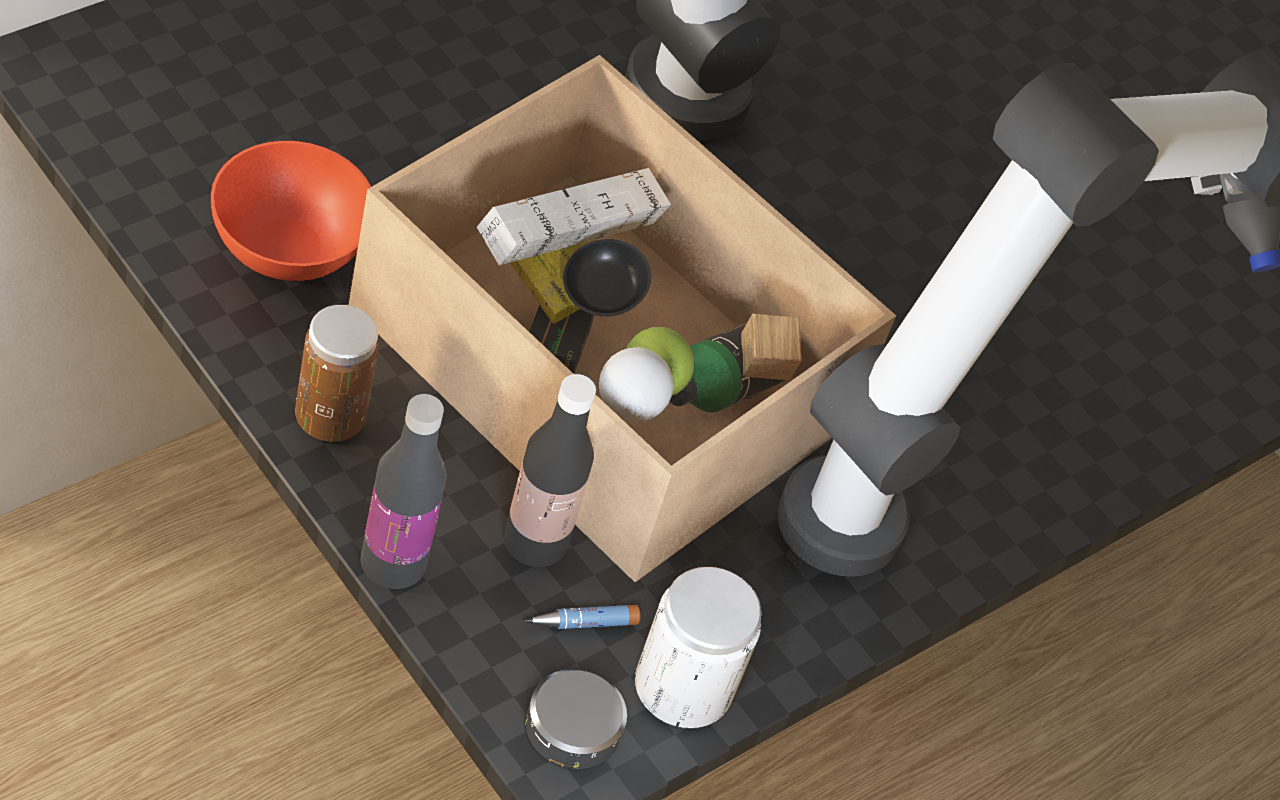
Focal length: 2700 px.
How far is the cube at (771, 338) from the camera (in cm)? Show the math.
Actual size ≈ 5.9 cm
Edge pixels: (771, 315), (771, 378)
Size in pixels = 378 − 315 = 63 px
Depth = focal length × actual size / size in pixels = 2700 × 5.9 / 63 = 252.9 cm
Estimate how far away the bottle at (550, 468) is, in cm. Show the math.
Actual size ≈ 5.8 cm
Edge pixels: (523, 461), (587, 479)
Size in pixels = √((587 − 523)² + (479 − 461)²) = 66 px
Depth = focal length × actual size / size in pixels = 2700 × 5.8 / 66 = 237.3 cm
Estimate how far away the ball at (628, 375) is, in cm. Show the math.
Actual size ≈ 6.5 cm
Edge pixels: (610, 358), (662, 409)
Size in pixels = √((662 − 610)² + (409 − 358)²) = 73 px
Depth = focal length × actual size / size in pixels = 2700 × 6.5 / 73 = 240.4 cm
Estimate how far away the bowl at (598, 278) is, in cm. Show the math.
Actual size ≈ 8.2 cm
Edge pixels: (563, 278), (650, 278)
Size in pixels = 650 − 563 = 87 px
Depth = focal length × actual size / size in pixels = 2700 × 8.2 / 87 = 254.5 cm
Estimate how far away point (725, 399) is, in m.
2.531
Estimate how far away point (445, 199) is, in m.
2.583
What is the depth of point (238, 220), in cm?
262.2
